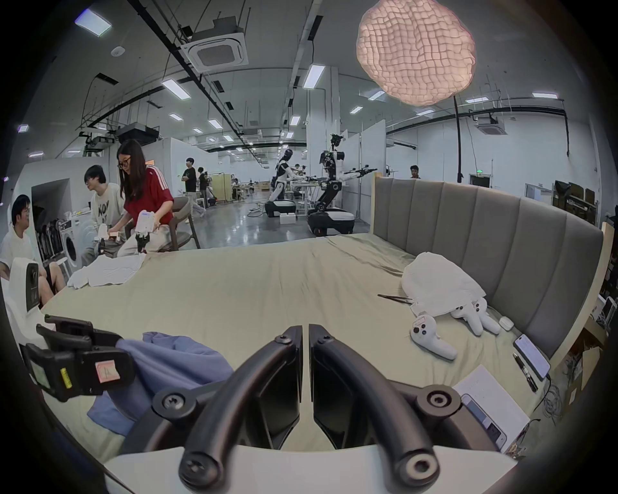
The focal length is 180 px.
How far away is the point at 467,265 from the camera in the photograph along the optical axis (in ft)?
1.530

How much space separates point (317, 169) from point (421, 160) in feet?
14.897

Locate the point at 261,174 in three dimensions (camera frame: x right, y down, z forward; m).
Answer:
(-1.873, -2.901, 6.697)

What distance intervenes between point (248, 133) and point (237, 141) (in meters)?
0.550

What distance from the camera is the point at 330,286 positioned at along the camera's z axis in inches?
22.45

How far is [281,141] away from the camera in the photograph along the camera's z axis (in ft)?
21.375

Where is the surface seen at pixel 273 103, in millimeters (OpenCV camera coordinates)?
(-1387, -5563, 5562)

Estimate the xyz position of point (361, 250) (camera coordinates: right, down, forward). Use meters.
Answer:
(0.245, 0.014, 0.835)

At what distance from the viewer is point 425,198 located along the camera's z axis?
0.634 m

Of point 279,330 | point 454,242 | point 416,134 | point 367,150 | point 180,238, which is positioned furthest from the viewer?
point 416,134

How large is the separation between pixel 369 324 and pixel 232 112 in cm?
829.5

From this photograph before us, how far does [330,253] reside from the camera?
81.8cm

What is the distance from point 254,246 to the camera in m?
0.927

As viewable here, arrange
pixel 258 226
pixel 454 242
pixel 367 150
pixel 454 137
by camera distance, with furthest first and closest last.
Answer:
pixel 454 137 → pixel 258 226 → pixel 367 150 → pixel 454 242

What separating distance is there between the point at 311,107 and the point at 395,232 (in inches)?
234.83

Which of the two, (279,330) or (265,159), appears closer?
(279,330)

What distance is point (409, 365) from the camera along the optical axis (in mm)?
281

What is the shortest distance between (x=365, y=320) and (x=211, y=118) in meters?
7.988

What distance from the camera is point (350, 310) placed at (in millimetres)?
457

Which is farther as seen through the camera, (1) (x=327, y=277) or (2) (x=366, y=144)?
(2) (x=366, y=144)

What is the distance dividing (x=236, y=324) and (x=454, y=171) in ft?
23.548

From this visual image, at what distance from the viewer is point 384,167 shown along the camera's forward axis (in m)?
2.302

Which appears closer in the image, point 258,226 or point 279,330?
point 279,330
